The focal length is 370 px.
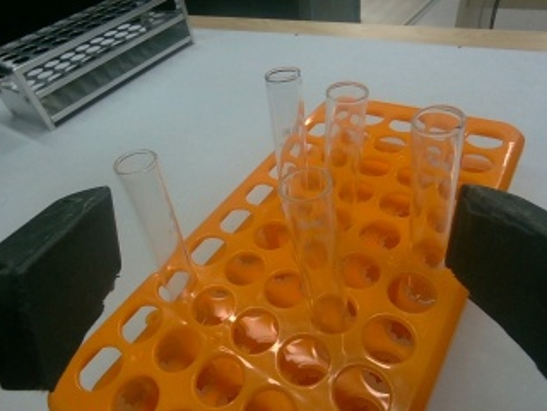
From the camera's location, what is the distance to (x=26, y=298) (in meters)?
0.060

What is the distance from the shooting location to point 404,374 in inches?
5.02

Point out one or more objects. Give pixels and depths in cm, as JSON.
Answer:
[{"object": "metal rack", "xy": [89, 55], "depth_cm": 42.5}]

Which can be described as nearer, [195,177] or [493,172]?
[493,172]

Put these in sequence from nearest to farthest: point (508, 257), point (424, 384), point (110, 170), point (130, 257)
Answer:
1. point (508, 257)
2. point (424, 384)
3. point (130, 257)
4. point (110, 170)

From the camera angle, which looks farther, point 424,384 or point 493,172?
point 493,172

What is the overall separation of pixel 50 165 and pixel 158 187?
0.289 meters

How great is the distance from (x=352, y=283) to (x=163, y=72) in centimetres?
41.2

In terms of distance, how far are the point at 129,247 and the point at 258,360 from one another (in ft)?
0.509

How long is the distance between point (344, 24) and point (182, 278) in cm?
51.4

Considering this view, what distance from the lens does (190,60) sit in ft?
1.592

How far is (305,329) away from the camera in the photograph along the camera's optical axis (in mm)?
144

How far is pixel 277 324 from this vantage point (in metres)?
0.147

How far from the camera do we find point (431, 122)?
131mm

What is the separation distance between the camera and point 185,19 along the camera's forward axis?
0.508 metres

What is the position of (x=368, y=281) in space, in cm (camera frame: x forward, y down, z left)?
(16.0, 3.2, -4.0)

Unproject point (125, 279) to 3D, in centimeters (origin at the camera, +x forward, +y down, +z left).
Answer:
(23.5, 4.8, 9.6)

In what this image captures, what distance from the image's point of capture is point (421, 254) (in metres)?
0.160
